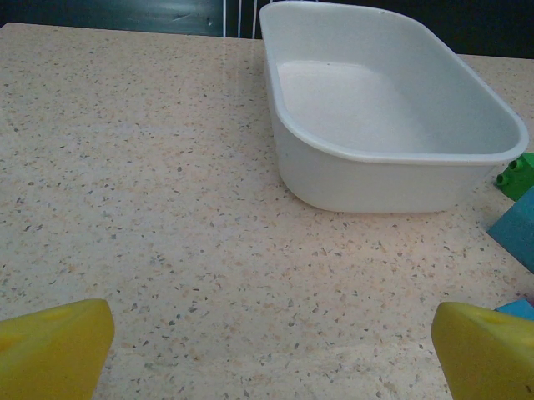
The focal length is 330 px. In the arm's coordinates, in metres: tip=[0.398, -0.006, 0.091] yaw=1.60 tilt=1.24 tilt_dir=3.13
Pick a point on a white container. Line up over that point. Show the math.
White container: pixel (388, 127)
Spot straight below the gripper: (252, 391)
Error right in the image ~ 0.114 m
Error up in the image ~ 0.217 m
Image right, in the arm's axes = (cos(yaw), sin(yaw)) = (cos(1.60), sin(1.60)) = (-0.029, 1.000)
Image up, in the arm's axes = (-sin(yaw), cos(yaw)) = (-1.000, -0.029)
Move = error right * image right + error up * image up = 0.114 * (-0.029, 1.000) + 0.217 * (-1.000, -0.029) = (-0.220, 0.108) m
Target = tip + move = (0.398, -0.006) + (-0.220, 0.108) = (0.178, 0.102) m
Length of the move = sqrt((-0.220)**2 + 0.108**2) = 0.245 m
Lined up before moving (within 0.02 m)? 0.245 >= 0.02, so no
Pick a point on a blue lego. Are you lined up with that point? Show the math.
Blue lego: pixel (512, 231)
Spot straight below the gripper: (252, 391)
Error right in the image ~ 0.169 m
Error up in the image ~ 0.097 m
Image right, in the arm's axes = (cos(yaw), sin(yaw)) = (cos(1.60), sin(1.60)) = (-0.029, 1.000)
Image up, in the arm's axes = (-sin(yaw), cos(yaw)) = (-1.000, -0.029)
Move = error right * image right + error up * image up = 0.169 * (-0.029, 1.000) + 0.097 * (-1.000, -0.029) = (-0.102, 0.166) m
Target = tip + move = (0.398, -0.006) + (-0.102, 0.166) = (0.296, 0.160) m
Length of the move = sqrt((-0.102)**2 + 0.166**2) = 0.195 m
Lined up (within 0.02 m)? 0.195 >= 0.02, so no
